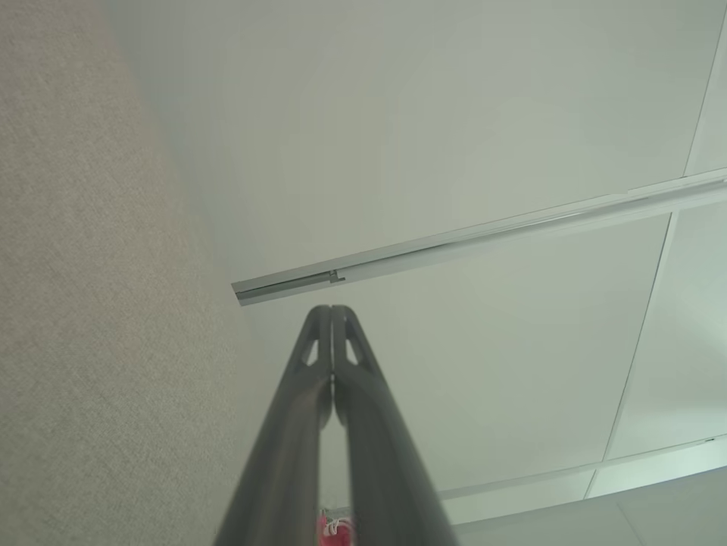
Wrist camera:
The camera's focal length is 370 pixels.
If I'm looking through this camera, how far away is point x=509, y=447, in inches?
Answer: Somewhere near 46.8in.
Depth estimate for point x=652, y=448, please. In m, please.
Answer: Depth: 1.236m.
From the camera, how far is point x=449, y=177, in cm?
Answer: Depth: 74.4cm.
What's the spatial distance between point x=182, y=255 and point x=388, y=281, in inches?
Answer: ~22.6in
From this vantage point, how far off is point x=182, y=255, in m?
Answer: Roughly 0.322m from the viewpoint.
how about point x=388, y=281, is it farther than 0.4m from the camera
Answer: yes
